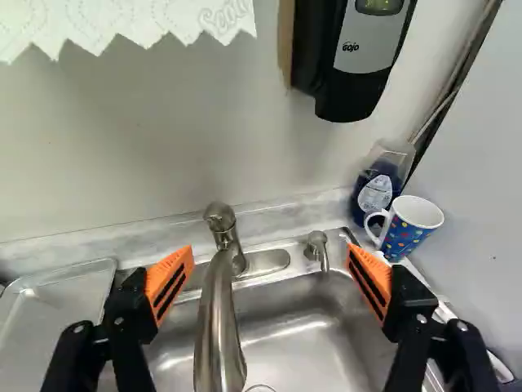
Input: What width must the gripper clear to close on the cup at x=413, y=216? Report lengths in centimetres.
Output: 9.0
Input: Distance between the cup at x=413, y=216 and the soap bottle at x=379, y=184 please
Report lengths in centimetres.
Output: 8.8
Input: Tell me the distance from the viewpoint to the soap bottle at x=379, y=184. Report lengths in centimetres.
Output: 40.1
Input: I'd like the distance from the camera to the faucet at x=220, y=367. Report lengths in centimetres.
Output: 17.4
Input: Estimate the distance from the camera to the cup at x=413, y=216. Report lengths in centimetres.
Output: 37.1
